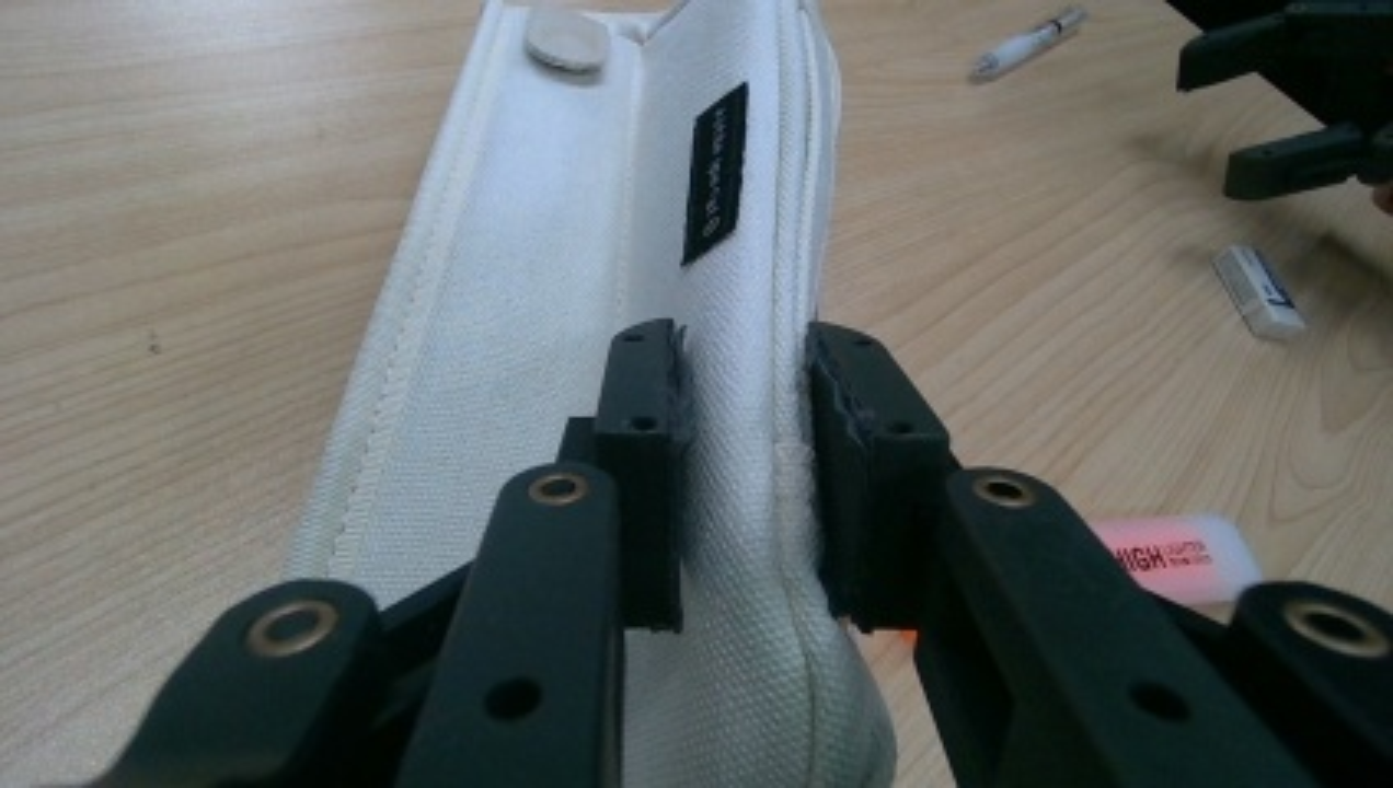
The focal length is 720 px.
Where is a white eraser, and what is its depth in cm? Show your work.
Location: (1259, 297)
Edge pixels: (1229, 251), (1285, 336)
Span in the image = √((1285 − 1229)² + (336 − 251)²) = 102 px
True span ≈ 4.3 cm
Distance from the camera = focal length × true span / span in the image = 720 × 4.3 / 102 = 30.4 cm
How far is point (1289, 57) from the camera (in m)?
0.324
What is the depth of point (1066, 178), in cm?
31.8
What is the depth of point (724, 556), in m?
0.094
